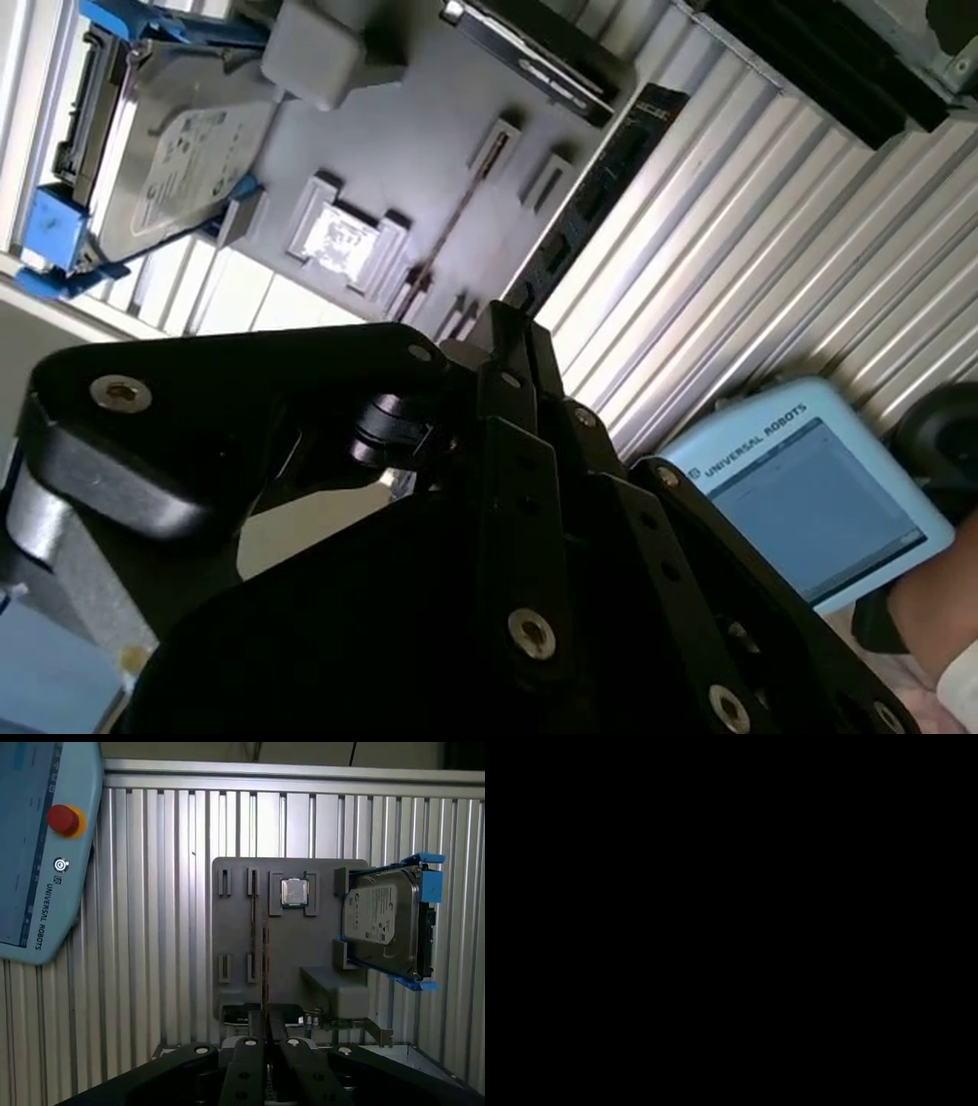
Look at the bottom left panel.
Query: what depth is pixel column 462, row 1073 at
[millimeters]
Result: I'd estimate 431 mm.
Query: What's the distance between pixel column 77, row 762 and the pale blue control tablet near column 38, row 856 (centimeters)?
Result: Looks like 11.5 cm.
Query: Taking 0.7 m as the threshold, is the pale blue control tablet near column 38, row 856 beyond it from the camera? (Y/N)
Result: N
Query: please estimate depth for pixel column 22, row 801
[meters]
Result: 0.339 m from the camera.
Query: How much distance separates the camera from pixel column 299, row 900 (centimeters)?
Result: Its depth is about 38.2 cm.
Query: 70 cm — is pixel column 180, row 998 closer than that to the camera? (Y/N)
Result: Y
